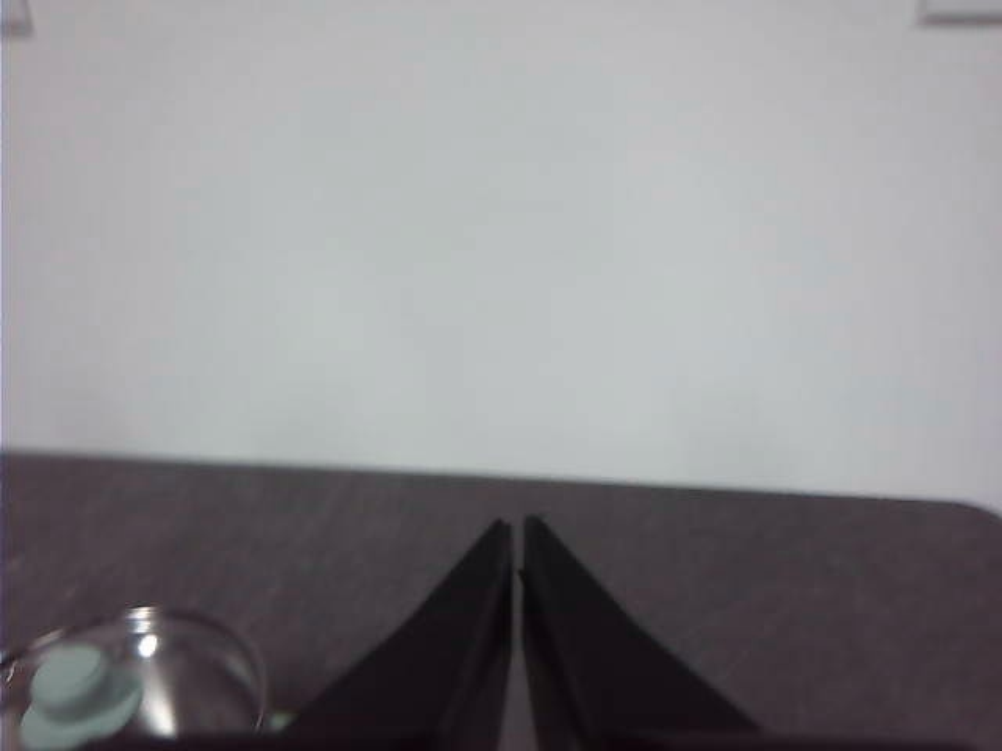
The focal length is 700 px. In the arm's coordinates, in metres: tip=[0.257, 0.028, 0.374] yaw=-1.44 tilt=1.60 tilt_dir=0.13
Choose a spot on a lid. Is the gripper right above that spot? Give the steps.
Lid: pixel (118, 689)
Where the gripper would land: below the picture
Gap right in the picture ≈ -0.187 m
Gap up in the picture ≈ 0.150 m
Picture right, in the arm's axes = (cos(yaw), sin(yaw)) = (cos(-1.44), sin(-1.44)) = (0.130, -0.991)
Picture up, in the arm's axes = (-sin(yaw), cos(yaw)) = (0.991, 0.130)
Move = gap right × picture right + gap up × picture up = -0.187 × (0.130, -0.991) + 0.150 × (0.991, 0.130) = (0.124, 0.205) m
New position = tip + move = (0.257, 0.028) + (0.124, 0.205) = (0.381, 0.233) m
Distance to move = √(0.124² + 0.205²) = 0.240 m
Lined up (within 0.02 m)? 0.240 ≥ 0.02, so no
